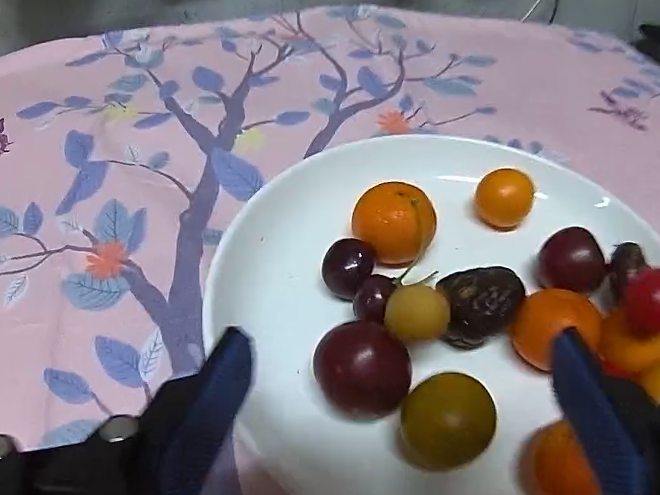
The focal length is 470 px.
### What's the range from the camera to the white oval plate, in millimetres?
around 239 mm

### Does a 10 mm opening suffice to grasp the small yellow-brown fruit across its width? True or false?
false

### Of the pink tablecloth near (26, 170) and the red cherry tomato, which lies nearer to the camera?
the red cherry tomato

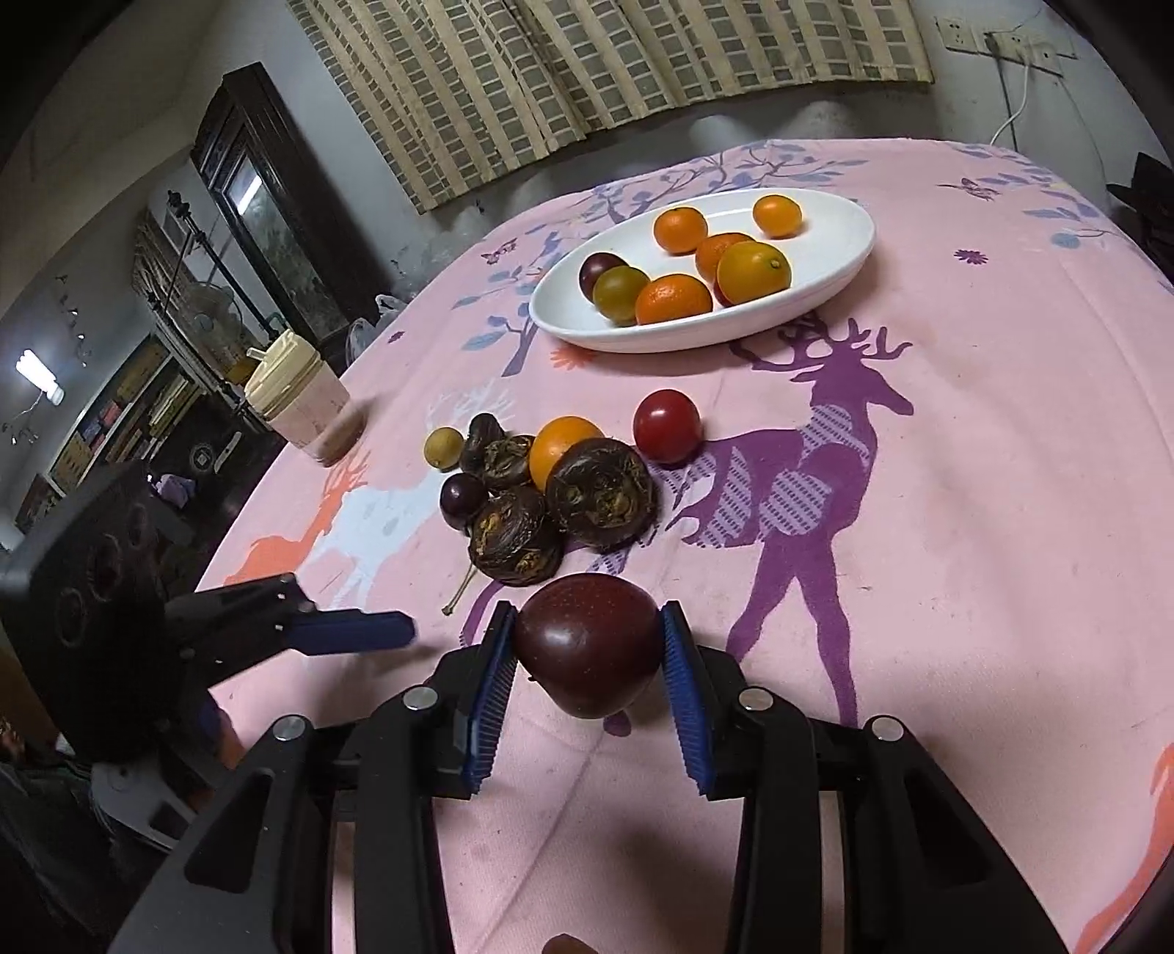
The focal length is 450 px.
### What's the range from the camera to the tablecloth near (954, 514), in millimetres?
around 121 mm

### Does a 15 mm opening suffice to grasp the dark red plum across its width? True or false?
false

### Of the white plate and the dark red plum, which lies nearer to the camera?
the dark red plum

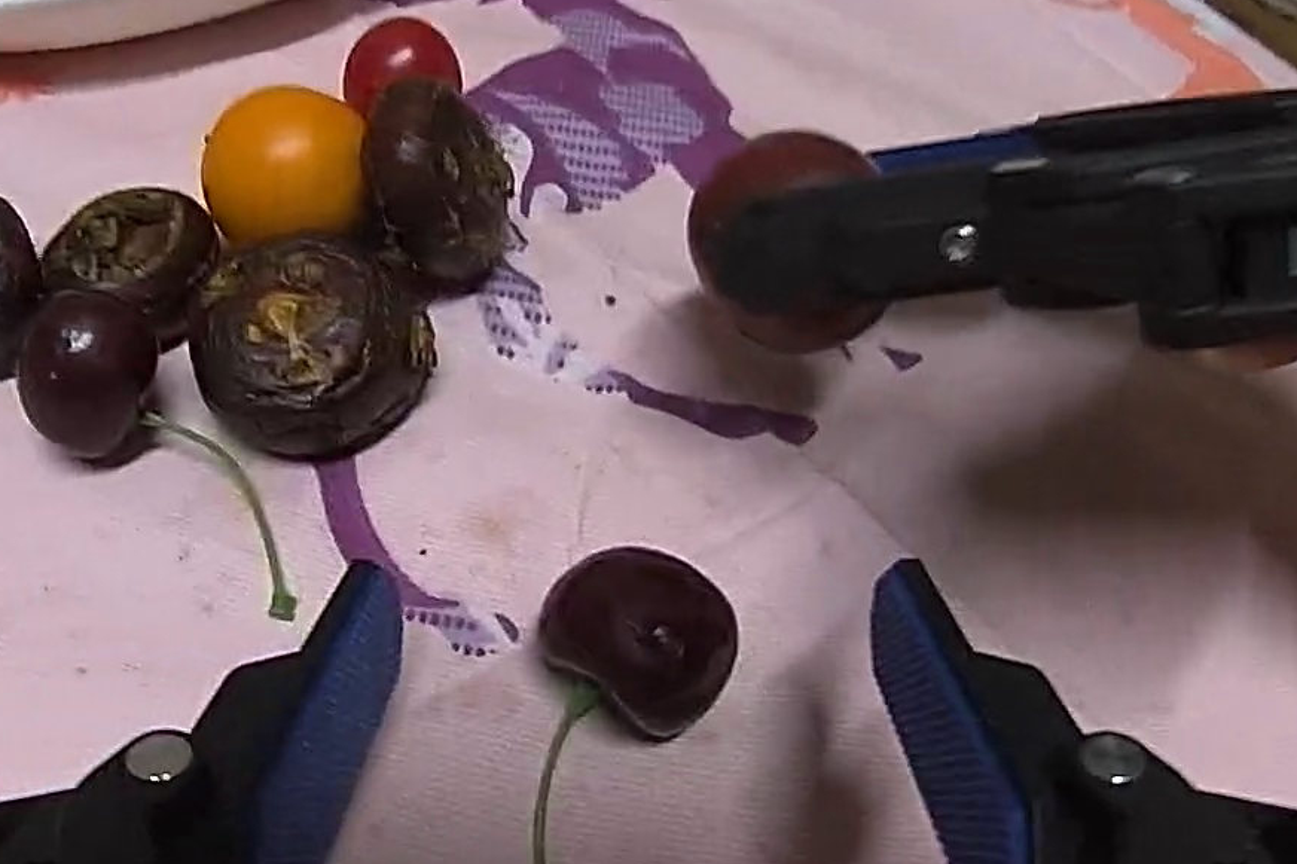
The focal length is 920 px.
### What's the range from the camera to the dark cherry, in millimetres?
around 127 mm

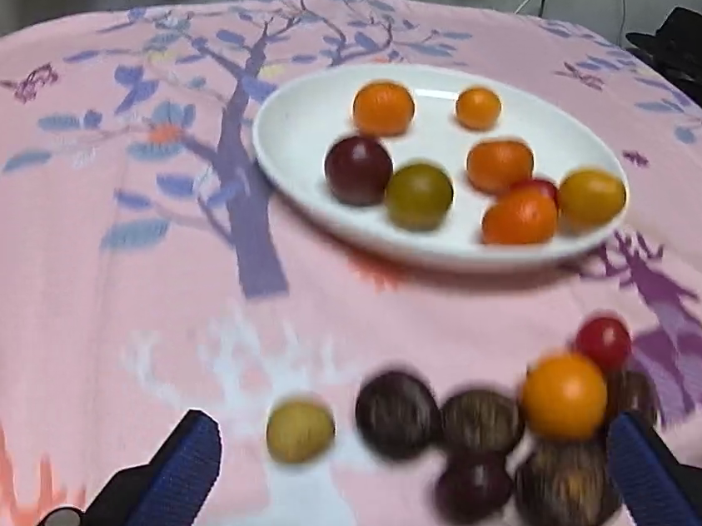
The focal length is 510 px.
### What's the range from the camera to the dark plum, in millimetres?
around 284 mm

